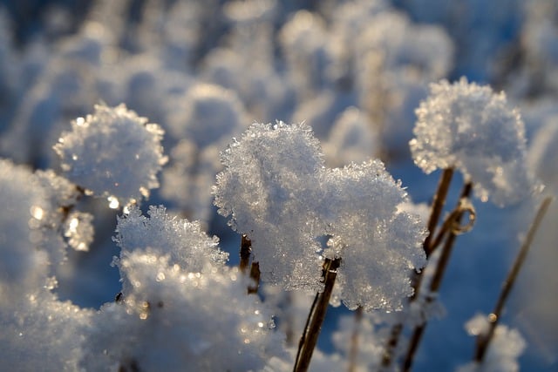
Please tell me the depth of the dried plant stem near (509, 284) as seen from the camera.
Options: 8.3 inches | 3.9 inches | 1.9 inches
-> 8.3 inches
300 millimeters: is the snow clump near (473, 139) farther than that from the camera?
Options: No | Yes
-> No
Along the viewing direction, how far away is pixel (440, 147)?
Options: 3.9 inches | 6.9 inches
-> 6.9 inches
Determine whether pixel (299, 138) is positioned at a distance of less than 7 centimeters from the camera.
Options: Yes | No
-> No
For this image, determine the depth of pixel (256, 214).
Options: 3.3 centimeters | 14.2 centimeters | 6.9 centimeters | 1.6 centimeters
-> 14.2 centimeters
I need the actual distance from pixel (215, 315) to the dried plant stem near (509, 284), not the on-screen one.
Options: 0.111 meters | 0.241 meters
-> 0.111 meters
